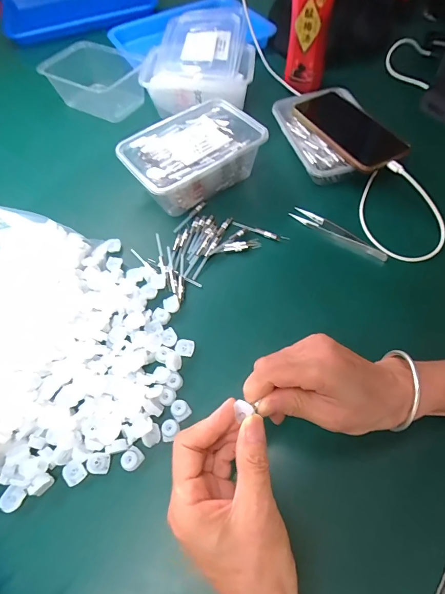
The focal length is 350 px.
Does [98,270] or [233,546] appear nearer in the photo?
[233,546]

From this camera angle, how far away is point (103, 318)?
36.6 centimetres

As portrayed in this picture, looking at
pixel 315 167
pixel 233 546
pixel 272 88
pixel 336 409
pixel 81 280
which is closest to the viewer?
pixel 233 546

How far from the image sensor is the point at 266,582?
187 mm

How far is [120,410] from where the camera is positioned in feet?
1.038

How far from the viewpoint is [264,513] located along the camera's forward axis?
7.96 inches

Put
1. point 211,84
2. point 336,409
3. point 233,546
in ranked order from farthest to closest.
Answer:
point 211,84, point 336,409, point 233,546

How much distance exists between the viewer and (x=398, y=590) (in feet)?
0.837

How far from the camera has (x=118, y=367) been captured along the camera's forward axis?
0.339 meters

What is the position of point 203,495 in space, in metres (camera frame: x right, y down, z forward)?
(-0.012, 0.121, 0.213)

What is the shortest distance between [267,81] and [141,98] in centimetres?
22.1

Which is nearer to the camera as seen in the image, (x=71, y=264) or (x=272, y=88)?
(x=71, y=264)

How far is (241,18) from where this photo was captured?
57.3cm

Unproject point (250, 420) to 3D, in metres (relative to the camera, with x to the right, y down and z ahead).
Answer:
(0.018, 0.081, 0.230)

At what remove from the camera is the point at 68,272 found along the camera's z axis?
0.407 m

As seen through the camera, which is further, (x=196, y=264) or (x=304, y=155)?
(x=304, y=155)

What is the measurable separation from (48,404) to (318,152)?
434mm

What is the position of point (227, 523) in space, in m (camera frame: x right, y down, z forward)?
(0.003, 0.132, 0.203)

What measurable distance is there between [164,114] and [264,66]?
18.8 cm

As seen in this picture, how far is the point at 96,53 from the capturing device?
61.6cm

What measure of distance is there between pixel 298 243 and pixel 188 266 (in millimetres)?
136

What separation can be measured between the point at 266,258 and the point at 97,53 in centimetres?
51.4

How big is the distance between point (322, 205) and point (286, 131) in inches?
5.42
